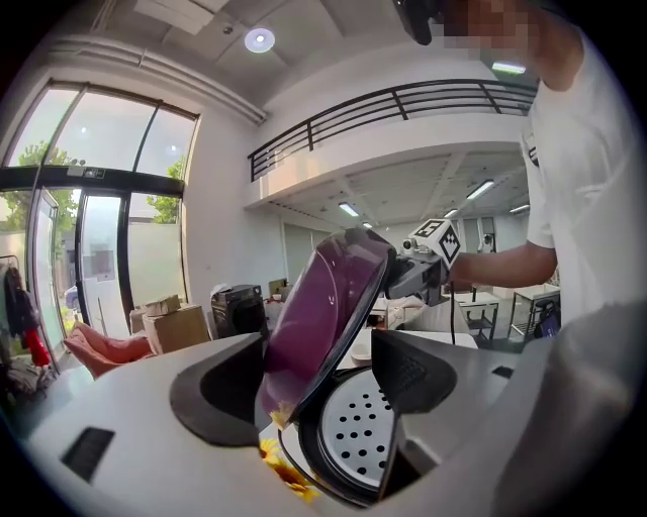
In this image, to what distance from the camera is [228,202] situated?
8.652ft

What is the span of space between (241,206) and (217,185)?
630mm

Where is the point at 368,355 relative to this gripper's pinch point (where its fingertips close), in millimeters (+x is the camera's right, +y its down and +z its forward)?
(175, 308, 389)

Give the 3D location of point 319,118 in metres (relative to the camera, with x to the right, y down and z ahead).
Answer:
(0.013, -2.529, 2.165)

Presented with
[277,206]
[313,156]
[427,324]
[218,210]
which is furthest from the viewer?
[277,206]

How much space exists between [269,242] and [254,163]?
1.906 meters

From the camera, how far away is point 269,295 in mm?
3438

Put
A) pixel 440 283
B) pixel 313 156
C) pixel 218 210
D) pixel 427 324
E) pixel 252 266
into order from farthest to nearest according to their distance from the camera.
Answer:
pixel 252 266 → pixel 218 210 → pixel 313 156 → pixel 427 324 → pixel 440 283

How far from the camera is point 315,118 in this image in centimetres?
215.7

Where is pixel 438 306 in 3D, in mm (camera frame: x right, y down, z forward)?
(900, 359, 958)

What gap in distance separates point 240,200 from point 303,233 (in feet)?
7.876

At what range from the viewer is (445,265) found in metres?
0.221

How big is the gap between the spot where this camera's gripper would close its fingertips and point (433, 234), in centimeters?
25.1

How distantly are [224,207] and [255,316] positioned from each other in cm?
208.9

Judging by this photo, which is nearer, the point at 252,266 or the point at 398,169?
the point at 398,169

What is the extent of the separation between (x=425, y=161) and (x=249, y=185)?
329.3cm

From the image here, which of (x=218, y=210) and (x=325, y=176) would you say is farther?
(x=218, y=210)

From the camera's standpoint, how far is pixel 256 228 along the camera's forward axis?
3227mm

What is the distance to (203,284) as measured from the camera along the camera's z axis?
217.3 cm

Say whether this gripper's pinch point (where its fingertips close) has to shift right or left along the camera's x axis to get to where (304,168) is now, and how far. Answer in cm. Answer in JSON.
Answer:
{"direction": "left", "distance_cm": 23.2}

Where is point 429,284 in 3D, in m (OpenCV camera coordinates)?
(0.187, 0.043, 0.226)

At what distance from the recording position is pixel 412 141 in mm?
1415

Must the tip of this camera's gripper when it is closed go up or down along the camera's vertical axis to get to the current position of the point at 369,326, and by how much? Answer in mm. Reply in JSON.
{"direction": "down", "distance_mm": 936}

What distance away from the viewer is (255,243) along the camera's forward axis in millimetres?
3189

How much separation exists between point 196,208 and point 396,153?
3130 mm

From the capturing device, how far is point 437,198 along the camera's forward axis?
3164mm

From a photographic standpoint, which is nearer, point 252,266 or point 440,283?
point 440,283
